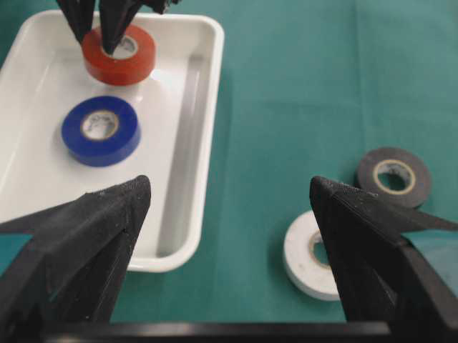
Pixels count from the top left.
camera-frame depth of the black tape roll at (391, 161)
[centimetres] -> 43.1 centimetres
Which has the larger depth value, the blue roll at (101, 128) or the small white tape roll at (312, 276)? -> the blue roll
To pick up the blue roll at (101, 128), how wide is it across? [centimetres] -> 7.3 centimetres
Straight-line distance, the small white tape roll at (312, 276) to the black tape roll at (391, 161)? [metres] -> 0.142 metres
